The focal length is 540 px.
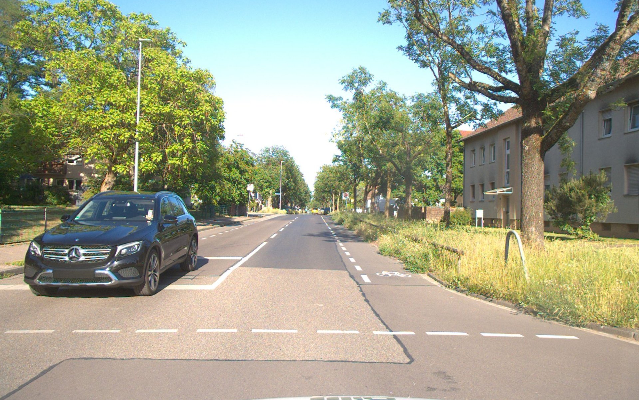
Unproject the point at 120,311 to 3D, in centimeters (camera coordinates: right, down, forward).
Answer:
(-268, 144, 704)

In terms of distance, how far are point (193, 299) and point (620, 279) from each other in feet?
21.5

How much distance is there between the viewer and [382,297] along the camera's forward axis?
8.58 m

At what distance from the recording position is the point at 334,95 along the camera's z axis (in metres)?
30.7

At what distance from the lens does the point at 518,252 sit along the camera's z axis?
9.43m

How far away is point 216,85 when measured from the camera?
1060 inches

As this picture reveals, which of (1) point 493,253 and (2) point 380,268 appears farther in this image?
(2) point 380,268

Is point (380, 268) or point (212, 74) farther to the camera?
point (212, 74)

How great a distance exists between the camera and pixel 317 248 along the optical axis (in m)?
17.6

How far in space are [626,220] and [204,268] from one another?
2140 centimetres

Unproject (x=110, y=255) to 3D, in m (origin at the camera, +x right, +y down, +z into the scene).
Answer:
(-3.37, 0.88, 8.44)

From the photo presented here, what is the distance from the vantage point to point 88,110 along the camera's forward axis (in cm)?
2769

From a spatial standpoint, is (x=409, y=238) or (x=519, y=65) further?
(x=409, y=238)

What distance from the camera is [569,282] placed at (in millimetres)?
7707

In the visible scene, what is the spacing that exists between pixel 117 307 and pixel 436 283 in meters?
5.88

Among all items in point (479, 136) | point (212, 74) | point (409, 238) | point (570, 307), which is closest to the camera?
point (570, 307)

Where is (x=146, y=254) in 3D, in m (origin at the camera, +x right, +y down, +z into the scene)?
(-2.84, 0.87, 8.55)

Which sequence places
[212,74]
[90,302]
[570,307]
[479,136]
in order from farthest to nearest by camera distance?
[479,136] > [212,74] > [90,302] > [570,307]

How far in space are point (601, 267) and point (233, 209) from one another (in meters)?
52.1

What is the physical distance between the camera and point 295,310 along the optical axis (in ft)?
24.1

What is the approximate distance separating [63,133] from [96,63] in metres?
8.26

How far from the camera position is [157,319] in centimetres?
668

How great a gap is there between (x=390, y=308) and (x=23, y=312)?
4.93m
